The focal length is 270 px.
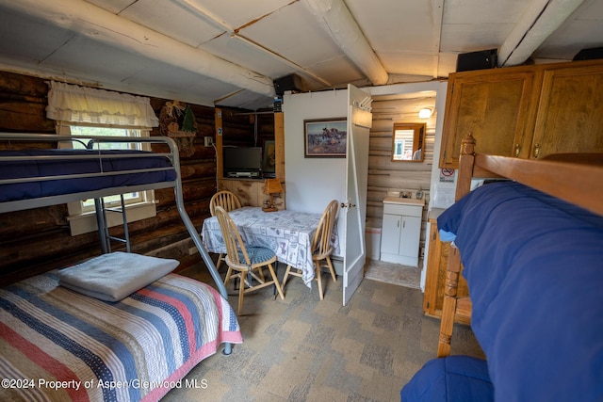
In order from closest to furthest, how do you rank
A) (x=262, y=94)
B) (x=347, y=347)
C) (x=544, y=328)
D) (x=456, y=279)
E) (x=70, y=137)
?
(x=544, y=328), (x=456, y=279), (x=70, y=137), (x=347, y=347), (x=262, y=94)

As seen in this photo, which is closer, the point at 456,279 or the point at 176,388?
the point at 456,279

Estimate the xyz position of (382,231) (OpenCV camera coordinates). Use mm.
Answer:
(1082, 400, 3572)

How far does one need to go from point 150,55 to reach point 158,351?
199cm

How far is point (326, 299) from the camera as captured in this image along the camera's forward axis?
2729mm

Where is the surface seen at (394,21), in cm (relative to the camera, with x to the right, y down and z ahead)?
(63, -122, 182)

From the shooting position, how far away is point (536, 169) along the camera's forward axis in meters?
0.60

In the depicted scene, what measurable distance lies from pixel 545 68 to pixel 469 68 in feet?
1.59

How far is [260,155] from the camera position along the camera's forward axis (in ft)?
12.3

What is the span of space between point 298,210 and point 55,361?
269cm

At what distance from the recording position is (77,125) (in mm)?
2303

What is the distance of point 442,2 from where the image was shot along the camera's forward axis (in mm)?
1452

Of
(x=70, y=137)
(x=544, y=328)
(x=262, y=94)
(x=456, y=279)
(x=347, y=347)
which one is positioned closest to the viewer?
(x=544, y=328)

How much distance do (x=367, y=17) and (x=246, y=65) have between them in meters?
1.45

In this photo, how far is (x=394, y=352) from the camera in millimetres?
2023

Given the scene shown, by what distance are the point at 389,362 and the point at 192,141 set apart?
3.12 m

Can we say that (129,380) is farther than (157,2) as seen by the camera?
No

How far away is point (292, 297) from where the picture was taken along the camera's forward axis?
2.78 metres

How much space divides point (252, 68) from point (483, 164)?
255cm

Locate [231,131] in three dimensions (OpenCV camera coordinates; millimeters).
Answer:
(-1061, -1054, 4066)

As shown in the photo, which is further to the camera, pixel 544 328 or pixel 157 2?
pixel 157 2

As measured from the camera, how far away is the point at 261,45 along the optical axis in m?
2.35

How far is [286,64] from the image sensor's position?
2844mm
